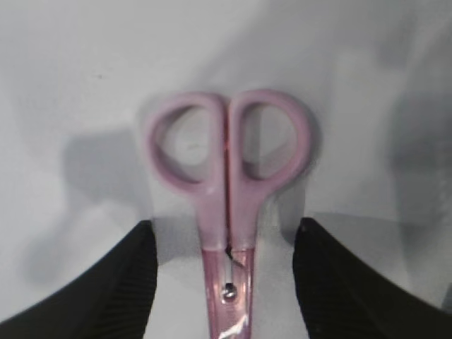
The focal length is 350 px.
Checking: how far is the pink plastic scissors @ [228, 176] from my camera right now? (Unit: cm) The pink plastic scissors @ [228, 176] has a depth from the camera of 11.5 centimetres.
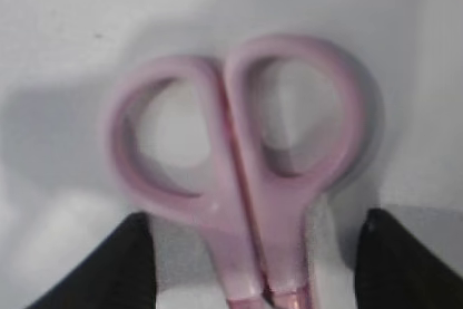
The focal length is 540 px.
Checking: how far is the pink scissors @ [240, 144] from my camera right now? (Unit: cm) The pink scissors @ [240, 144] has a depth from the camera of 11.2 centimetres.
